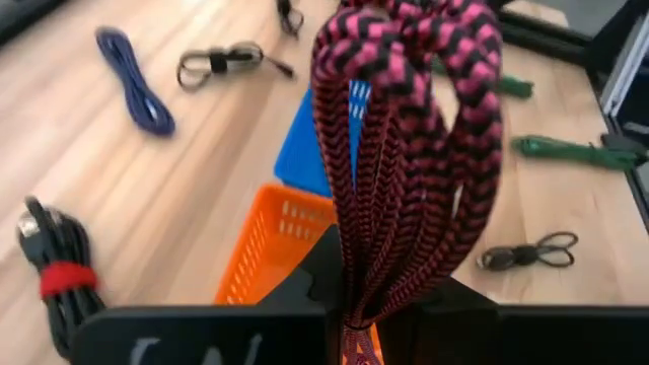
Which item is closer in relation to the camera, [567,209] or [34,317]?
[34,317]

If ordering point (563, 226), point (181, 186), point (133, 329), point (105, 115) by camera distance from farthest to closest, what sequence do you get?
1. point (563, 226)
2. point (105, 115)
3. point (181, 186)
4. point (133, 329)

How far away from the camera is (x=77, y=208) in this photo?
0.264 metres

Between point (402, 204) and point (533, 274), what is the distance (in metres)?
0.312

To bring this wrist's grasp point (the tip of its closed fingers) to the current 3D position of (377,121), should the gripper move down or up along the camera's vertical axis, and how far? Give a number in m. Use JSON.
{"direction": "up", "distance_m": 0.032}

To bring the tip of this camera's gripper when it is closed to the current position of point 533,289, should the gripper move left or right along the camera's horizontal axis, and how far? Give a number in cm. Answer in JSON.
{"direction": "right", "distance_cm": 18.0}

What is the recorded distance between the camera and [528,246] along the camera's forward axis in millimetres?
303

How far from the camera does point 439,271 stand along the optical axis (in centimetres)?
6.2

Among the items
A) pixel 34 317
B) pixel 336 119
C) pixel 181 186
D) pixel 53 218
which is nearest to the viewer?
pixel 336 119

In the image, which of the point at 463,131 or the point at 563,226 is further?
the point at 563,226

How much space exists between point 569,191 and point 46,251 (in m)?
0.499

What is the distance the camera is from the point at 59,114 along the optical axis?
310mm

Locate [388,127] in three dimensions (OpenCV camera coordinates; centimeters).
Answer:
(1.3, -1.2, 6.7)

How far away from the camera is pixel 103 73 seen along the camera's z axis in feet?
1.139

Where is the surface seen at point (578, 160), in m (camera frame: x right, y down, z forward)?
(0.315, -0.031, 0.408)

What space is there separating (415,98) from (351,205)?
2.8 centimetres

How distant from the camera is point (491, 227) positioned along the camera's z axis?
0.328 m

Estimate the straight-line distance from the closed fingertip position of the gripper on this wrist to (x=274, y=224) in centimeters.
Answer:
16.9

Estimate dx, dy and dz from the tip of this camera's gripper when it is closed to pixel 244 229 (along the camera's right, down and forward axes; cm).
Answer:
(-6.5, 1.0, 10.8)

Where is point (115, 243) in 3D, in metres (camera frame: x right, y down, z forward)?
(-0.166, 0.045, 0.255)

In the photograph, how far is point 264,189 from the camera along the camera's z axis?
0.236 meters

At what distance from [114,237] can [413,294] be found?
0.882 feet

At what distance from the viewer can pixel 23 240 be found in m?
0.226

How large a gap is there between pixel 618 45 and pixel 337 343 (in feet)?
2.179

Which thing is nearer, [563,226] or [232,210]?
[232,210]

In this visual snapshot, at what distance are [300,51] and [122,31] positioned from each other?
0.702 ft

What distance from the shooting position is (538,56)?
537mm
